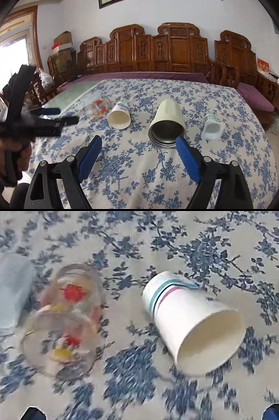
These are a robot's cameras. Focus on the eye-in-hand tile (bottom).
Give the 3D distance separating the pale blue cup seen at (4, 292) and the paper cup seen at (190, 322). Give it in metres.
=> ~0.199 metres
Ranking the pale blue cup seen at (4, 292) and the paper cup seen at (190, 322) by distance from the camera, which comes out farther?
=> I'd go with the pale blue cup.
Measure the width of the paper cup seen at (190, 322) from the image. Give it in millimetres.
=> Best guess: 59 millimetres.
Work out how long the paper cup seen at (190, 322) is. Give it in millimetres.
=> It's about 97 millimetres long.
